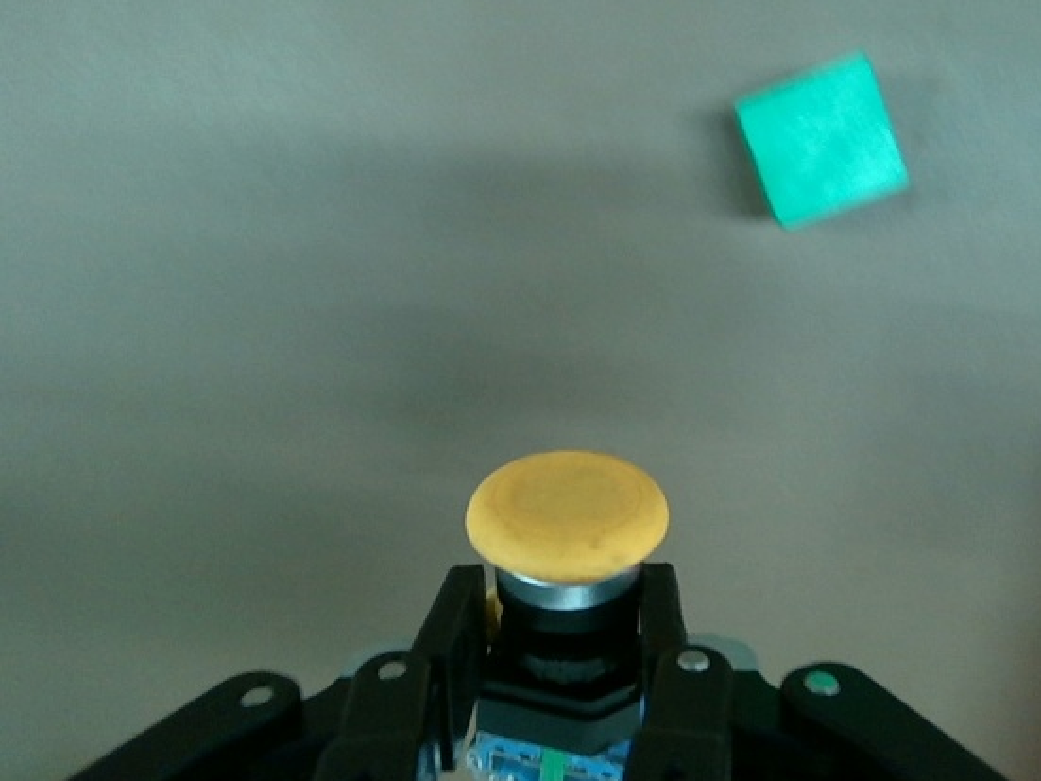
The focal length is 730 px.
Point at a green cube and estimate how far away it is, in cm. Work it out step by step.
Position in the image: (817, 129)
Edge pixels: (799, 77), (845, 209)
Apparent span = √((845 − 799)² + (209 − 77)²) = 140 px
Real span ≈ 5.1 cm
Distance from the camera = focal length × real span ÷ apparent span = 730 × 5.1 ÷ 140 = 26.6 cm
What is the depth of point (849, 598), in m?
0.358
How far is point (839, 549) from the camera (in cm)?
35.3
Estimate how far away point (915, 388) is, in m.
0.331
